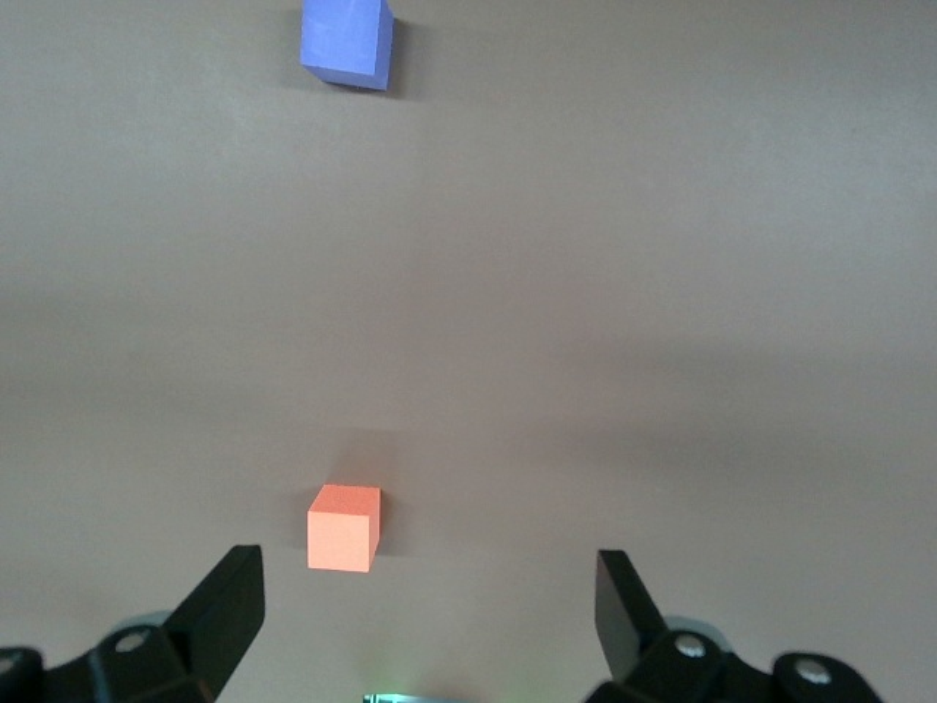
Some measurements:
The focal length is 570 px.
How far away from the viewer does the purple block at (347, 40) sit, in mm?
That's 437mm.
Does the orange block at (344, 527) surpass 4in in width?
no
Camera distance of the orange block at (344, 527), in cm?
54.8cm.
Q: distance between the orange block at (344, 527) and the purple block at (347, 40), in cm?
I get 42.8cm.
